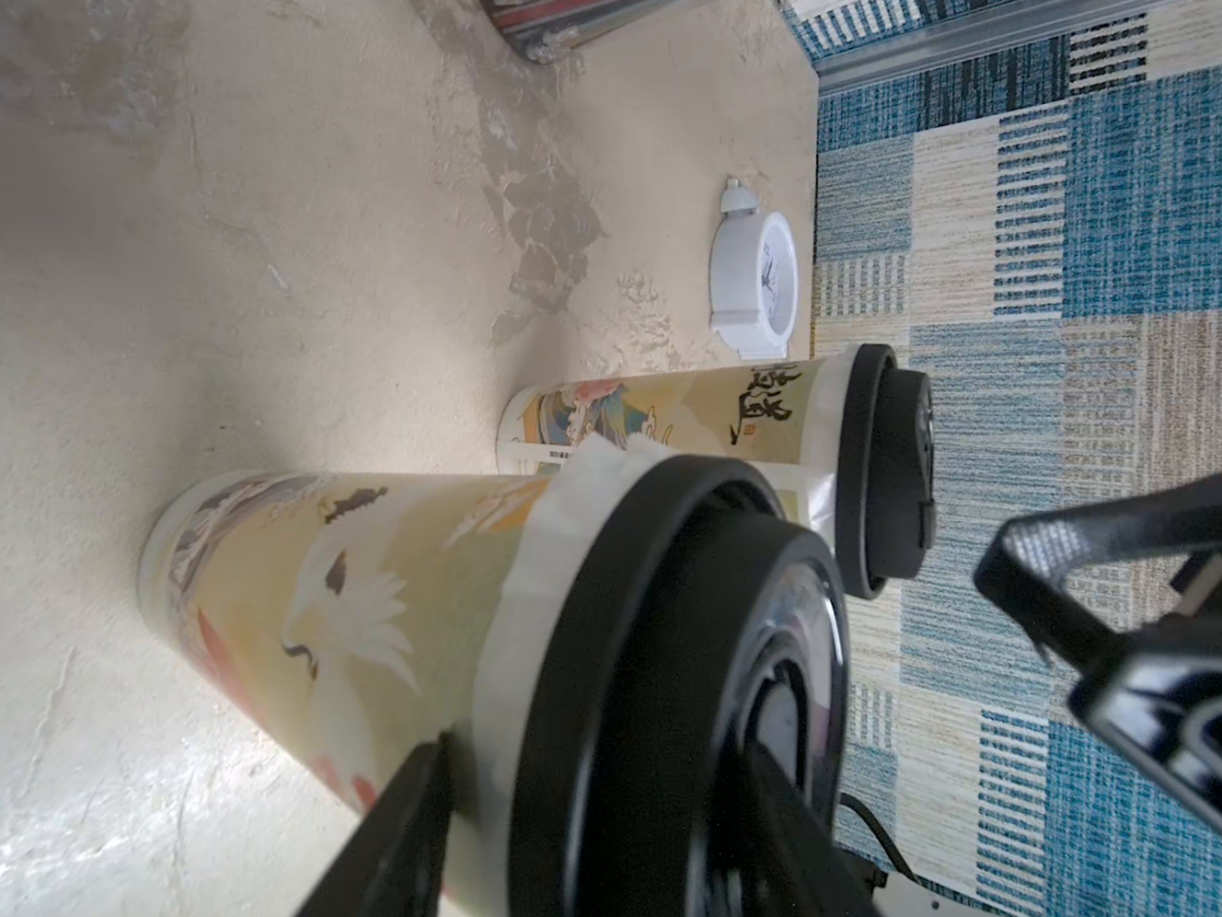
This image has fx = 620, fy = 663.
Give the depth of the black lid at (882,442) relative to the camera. 219 millimeters
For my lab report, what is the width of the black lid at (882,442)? 32 millimeters
